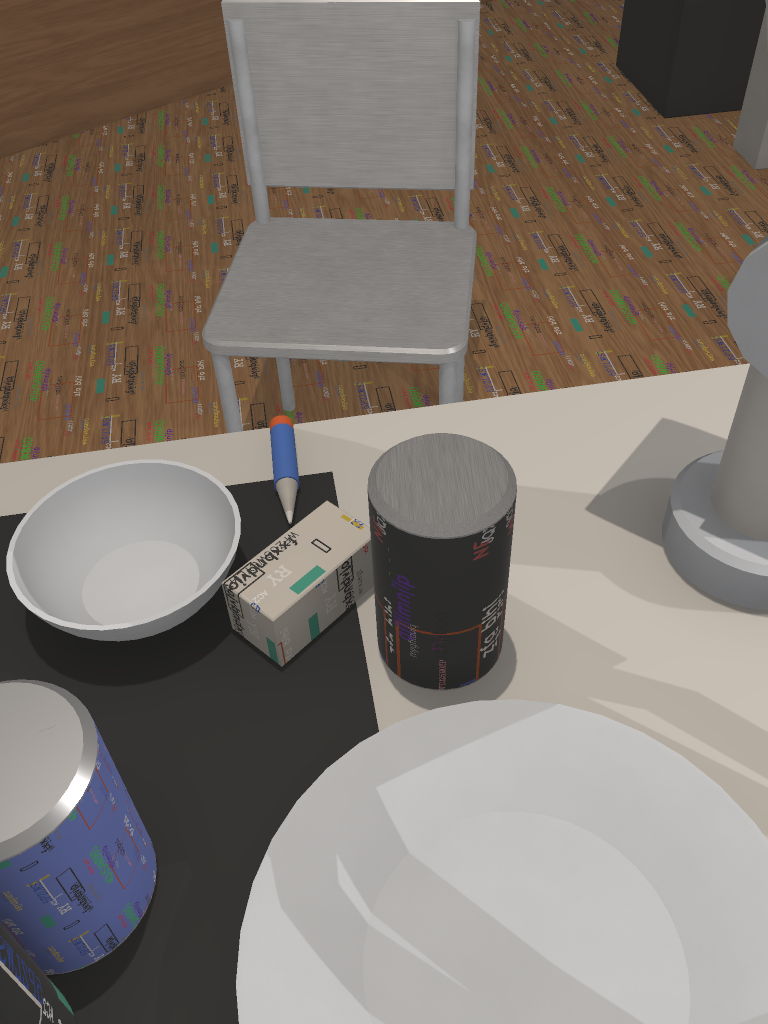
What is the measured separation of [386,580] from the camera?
16.83 inches

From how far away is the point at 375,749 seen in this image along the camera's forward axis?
42.8cm

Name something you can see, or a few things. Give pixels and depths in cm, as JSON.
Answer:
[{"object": "marker", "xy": [284, 462], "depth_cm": 57.3}, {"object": "can", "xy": [441, 557], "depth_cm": 39.7}]

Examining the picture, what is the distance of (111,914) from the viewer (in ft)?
1.210

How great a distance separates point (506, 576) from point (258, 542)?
0.173 meters

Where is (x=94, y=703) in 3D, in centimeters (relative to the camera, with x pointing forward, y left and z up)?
(47.4, 14.8, -9.8)

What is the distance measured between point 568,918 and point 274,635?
7.39 inches

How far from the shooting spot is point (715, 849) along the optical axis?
394mm

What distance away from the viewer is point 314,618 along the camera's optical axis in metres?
0.487

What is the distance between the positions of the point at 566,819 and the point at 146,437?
1.775 metres

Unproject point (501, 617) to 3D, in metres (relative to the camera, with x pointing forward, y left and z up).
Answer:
(0.455, -0.058, -0.052)

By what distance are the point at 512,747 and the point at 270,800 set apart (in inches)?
4.55

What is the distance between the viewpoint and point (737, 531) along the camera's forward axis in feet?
1.627

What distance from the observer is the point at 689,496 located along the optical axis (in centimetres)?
51.6

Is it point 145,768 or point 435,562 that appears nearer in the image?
point 435,562

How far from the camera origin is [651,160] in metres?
2.904

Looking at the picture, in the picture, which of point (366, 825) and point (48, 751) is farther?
point (366, 825)

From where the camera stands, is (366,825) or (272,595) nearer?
(366,825)
